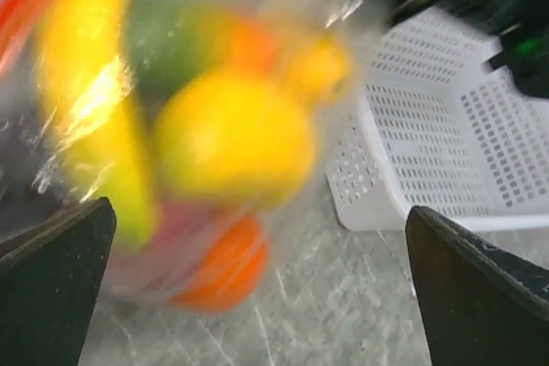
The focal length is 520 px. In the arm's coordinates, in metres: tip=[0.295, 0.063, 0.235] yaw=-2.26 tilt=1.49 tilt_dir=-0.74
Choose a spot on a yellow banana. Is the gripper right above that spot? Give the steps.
Yellow banana: at (87, 101)
Going straight down, the gripper lands at: (70, 359)
Gap right in the image: about -0.047 m, after correcting for the viewing angle (in raw pixels, the point is right of the landing spot)
Gap up in the image: about 0.054 m
Image right, in the arm's axes = (cos(yaw), sin(yaw)) = (cos(-2.26), sin(-2.26)) = (-0.636, -0.772)
Image up, in the arm's axes = (-sin(yaw), cos(yaw)) = (0.772, -0.636)
Move = gap right * image right + gap up * image up = -0.047 * (-0.636, -0.772) + 0.054 * (0.772, -0.636) = (0.072, 0.002) m
Goal = tip + move = (0.295, 0.063) + (0.072, 0.002) = (0.367, 0.065) m
Distance to move = sqrt(0.072^2 + 0.002^2) = 0.072 m
Lined up (within 0.02 m)? 0.072 >= 0.02, so no
